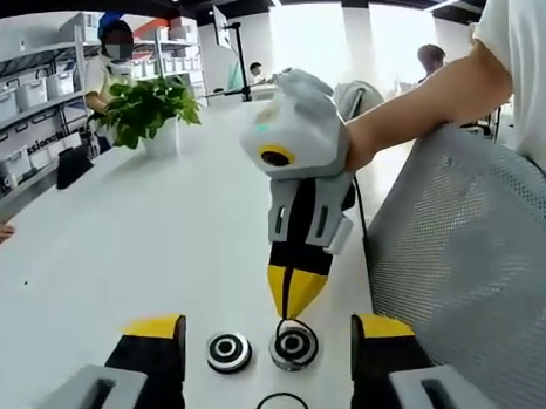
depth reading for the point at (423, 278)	210 mm
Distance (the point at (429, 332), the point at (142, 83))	948 mm
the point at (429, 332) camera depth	173 mm
